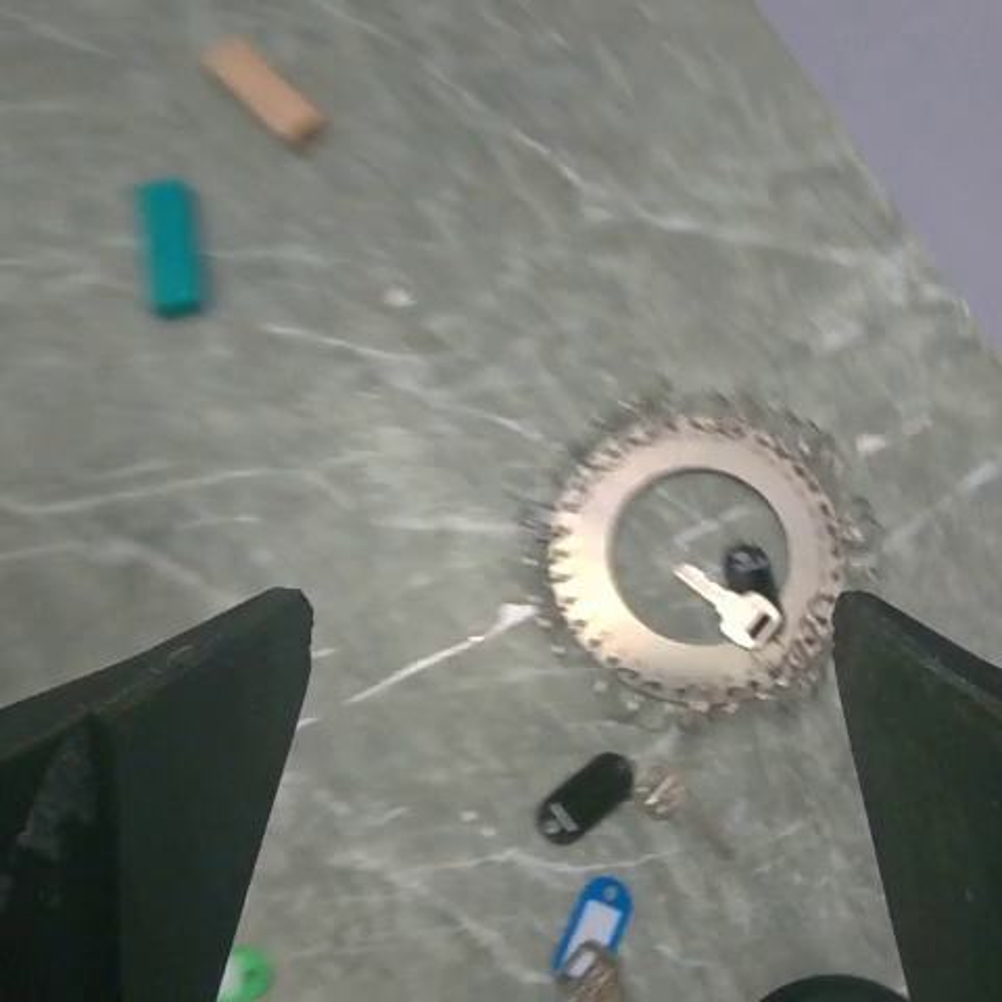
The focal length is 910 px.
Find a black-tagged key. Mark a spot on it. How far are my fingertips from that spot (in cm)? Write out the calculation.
Where the fingertips would meet: at (565, 611), depth ≈ 14.9 cm
Black-tagged key: at (593, 792), depth ≈ 39.8 cm
Ahead = object depth - fingertip depth = 39.8 - 14.9 = 24.9 cm
Right of the fingertips ≈ 0.3 cm
Down from the fingertips ≈ 11.1 cm
Distance = sqrt(ahead^2 + right^2 + down^2) = sqrt(24.9^2 + 0.3^2 + 11.1^2) = 27.3 cm
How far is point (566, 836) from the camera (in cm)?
39.5
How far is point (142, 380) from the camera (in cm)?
45.4
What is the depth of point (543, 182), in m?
0.500
